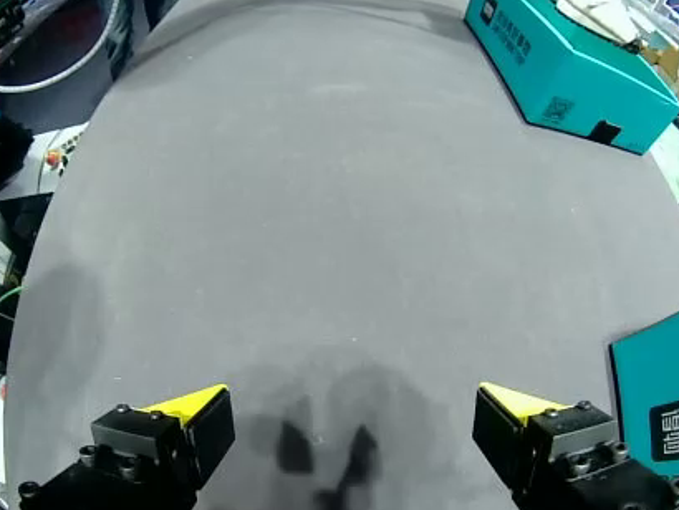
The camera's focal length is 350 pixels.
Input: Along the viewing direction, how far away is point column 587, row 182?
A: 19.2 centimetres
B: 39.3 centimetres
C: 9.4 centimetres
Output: B: 39.3 centimetres
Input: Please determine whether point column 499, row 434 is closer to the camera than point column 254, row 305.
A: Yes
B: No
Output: A: Yes
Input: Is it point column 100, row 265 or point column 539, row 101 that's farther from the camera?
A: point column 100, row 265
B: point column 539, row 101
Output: B: point column 539, row 101
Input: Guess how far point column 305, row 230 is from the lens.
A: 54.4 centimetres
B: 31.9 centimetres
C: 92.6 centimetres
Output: B: 31.9 centimetres
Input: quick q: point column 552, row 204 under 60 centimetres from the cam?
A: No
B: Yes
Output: B: Yes
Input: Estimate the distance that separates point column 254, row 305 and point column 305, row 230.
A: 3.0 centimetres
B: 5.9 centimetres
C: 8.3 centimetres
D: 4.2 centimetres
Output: C: 8.3 centimetres
